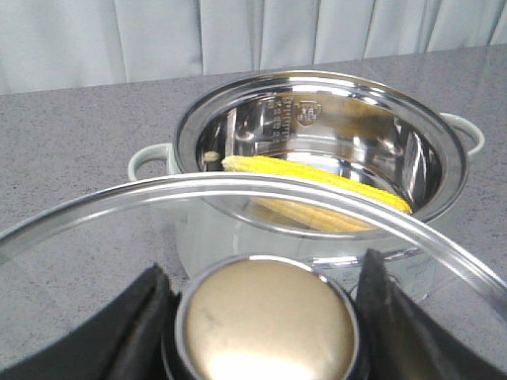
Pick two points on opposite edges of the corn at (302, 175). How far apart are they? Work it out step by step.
Real size ≈ 16.8 cm
Opposite edges: (225, 157), (402, 199)
Apparent size = √((402 - 225)² + (199 - 157)²) = 182 px
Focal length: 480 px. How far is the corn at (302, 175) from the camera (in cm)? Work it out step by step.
Depth = focal length · real size / apparent size = 480 · 16.8 / 182 = 44.3 cm
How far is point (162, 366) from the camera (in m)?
0.101
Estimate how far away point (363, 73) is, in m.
0.795
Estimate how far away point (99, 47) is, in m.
0.684
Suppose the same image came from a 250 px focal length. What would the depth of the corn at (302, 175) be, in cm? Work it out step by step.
Depth = focal length · real size / apparent size = 250 · 16.8 / 182 = 23.1 cm
